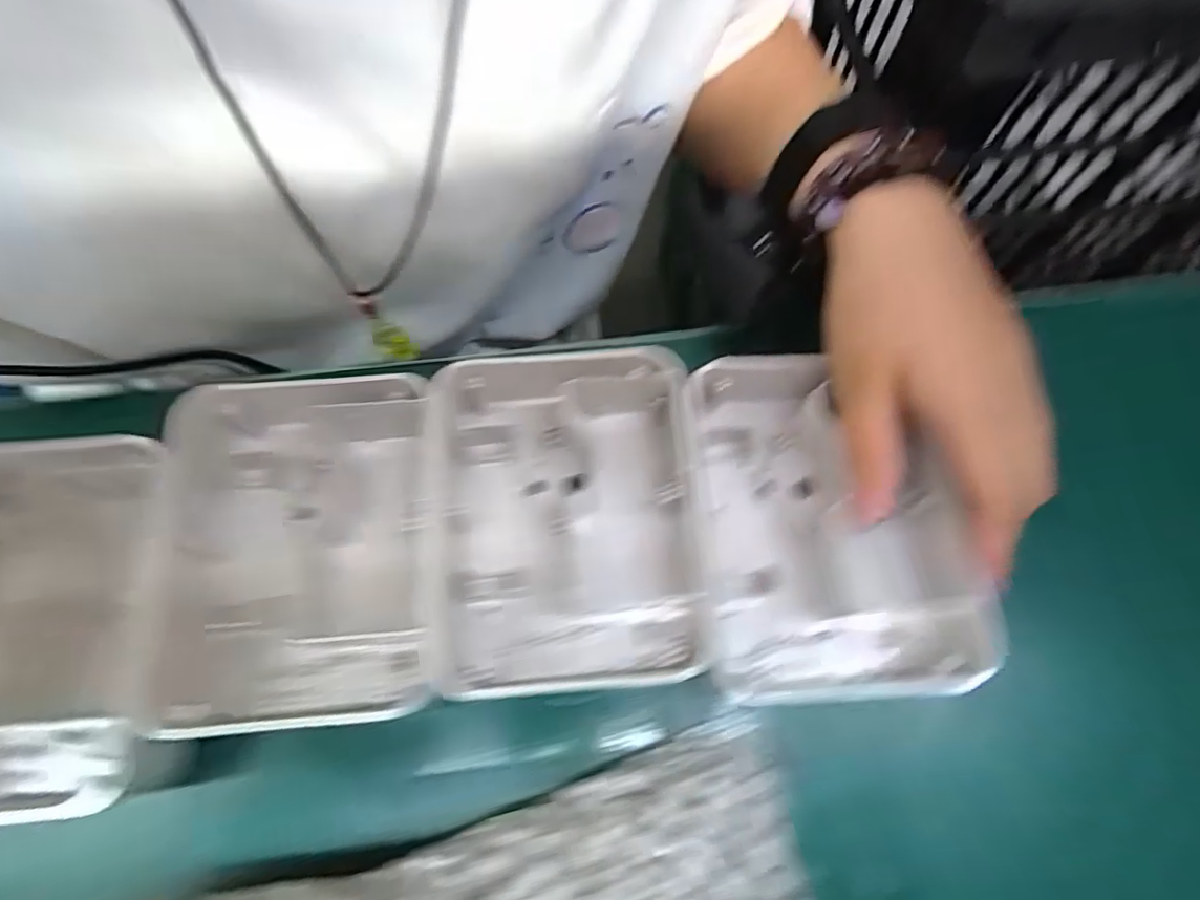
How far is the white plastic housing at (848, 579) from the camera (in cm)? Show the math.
Endpoints: (814, 354), (814, 702)
Real size ≈ 13.6 cm
Apparent size = 702 - 354 = 348 px
Focal length ≈ 640 px
Distance = focal length * real size / apparent size = 640 * 13.6 / 348 = 25.0 cm
